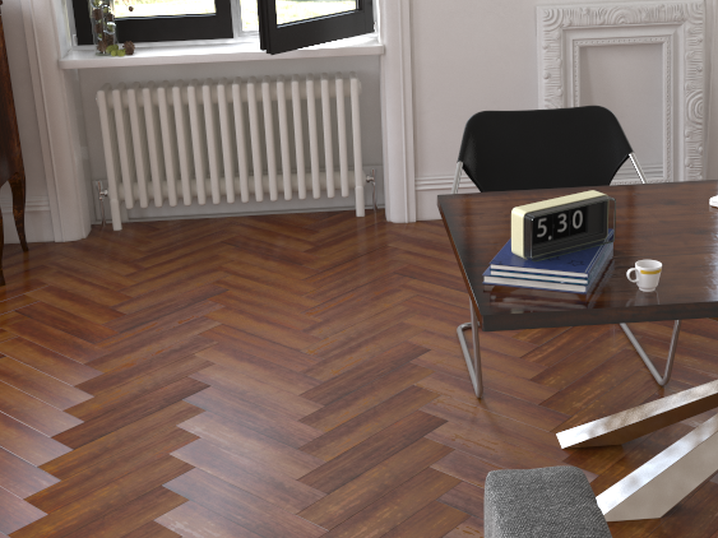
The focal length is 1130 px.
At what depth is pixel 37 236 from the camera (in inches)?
225

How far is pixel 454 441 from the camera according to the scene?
11.9 ft

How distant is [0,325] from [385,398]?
177 cm

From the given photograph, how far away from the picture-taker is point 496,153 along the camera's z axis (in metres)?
4.14

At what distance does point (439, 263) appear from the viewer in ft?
17.0

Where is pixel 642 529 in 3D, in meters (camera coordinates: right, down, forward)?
(0.78, 0.72, 3.10)

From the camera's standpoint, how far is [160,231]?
19.0ft

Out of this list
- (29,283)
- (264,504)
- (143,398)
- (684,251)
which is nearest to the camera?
(684,251)

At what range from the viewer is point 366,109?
5.96 metres

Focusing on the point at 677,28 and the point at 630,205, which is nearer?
the point at 630,205

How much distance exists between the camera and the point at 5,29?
5371mm

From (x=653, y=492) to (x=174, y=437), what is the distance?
5.07 ft

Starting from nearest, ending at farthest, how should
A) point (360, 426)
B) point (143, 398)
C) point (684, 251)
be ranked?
point (684, 251), point (360, 426), point (143, 398)

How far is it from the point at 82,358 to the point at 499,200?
1812 millimetres

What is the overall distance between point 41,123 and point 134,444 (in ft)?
7.68

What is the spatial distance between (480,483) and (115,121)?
3279mm

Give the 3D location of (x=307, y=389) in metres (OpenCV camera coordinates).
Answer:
(-0.18, 0.43, 4.02)

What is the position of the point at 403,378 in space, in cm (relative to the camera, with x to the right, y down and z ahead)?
(16, 39, 407)

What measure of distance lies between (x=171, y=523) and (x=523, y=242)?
1314mm

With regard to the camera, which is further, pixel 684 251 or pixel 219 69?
pixel 219 69

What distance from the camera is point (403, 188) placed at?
5.69 metres

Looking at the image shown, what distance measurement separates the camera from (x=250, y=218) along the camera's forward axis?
19.5 feet
